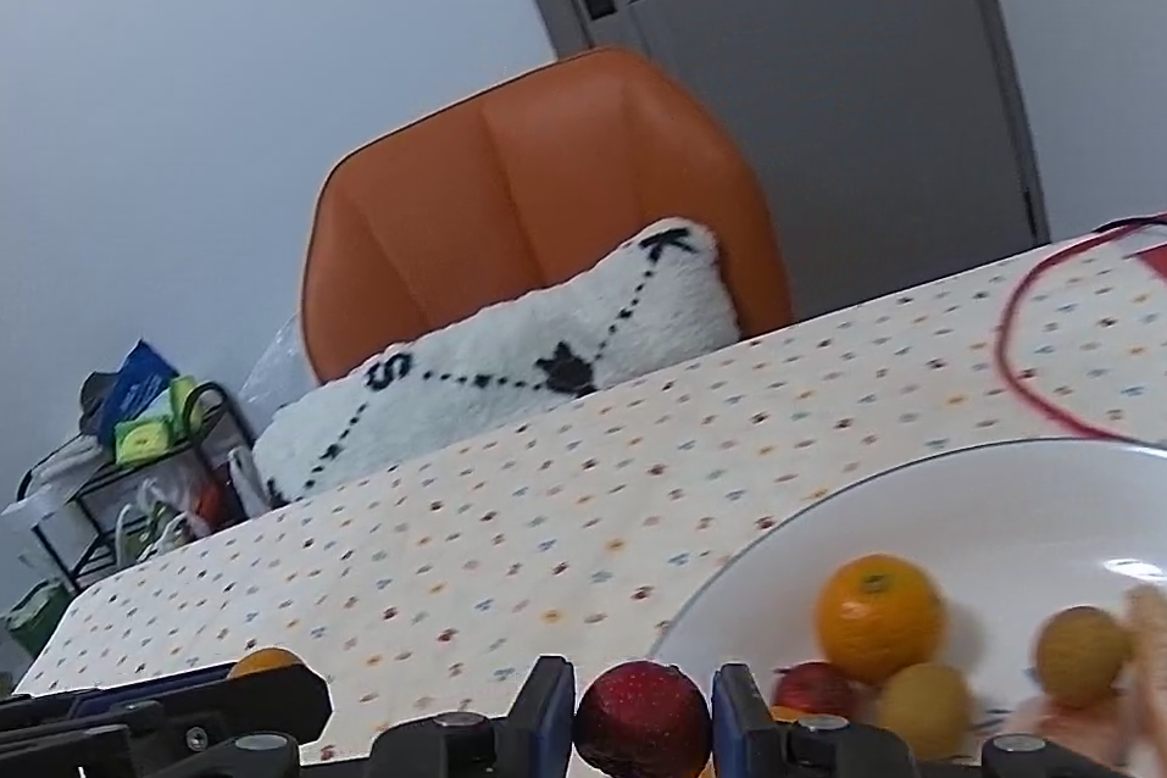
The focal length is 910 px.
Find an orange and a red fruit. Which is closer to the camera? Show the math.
Orange: at (877, 618), depth ≈ 24.3 cm
Red fruit: at (639, 717), depth ≈ 12.4 cm
Comparison: 12.4 < 24.3
Answer: red fruit
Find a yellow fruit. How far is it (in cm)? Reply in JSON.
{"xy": [1081, 646], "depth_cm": 19.6}
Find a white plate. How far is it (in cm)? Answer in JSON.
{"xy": [1026, 531], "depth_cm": 26.6}
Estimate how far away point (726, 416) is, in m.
0.45
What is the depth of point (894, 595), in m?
0.24
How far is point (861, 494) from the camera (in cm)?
28.7
